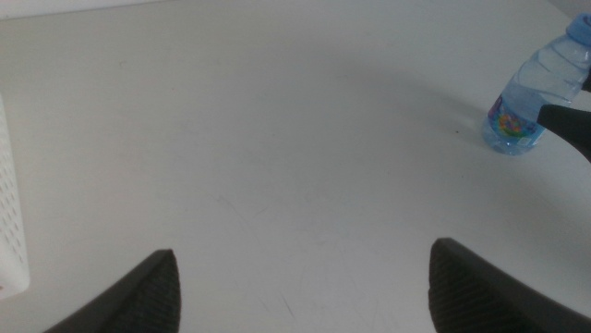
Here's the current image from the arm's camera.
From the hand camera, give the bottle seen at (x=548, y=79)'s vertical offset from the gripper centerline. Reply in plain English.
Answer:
Viewed through the wrist-mounted camera, the bottle seen at (x=548, y=79) is displaced vertically from the gripper's boresight by 0.2 in up.
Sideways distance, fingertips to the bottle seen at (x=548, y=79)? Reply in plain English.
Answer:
The sideways correction needed to align the end effector with the bottle seen at (x=548, y=79) is 9.5 in right.
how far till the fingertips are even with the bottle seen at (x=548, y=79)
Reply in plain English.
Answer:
Along the tool axis, the bottle seen at (x=548, y=79) sits beyond the tool tip by 12.2 in.
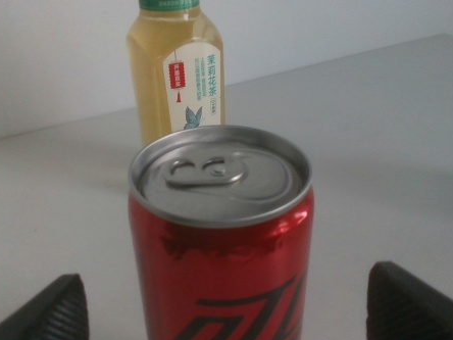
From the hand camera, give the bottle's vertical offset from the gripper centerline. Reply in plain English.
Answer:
Viewed through the wrist-mounted camera, the bottle is displaced vertically from the gripper's boresight by 2.1 in up.
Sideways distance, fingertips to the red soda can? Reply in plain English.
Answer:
The sideways correction needed to align the end effector with the red soda can is 0.1 in left.
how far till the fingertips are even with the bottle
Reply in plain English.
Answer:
Along the tool axis, the bottle sits beyond the tool tip by 8.6 in.
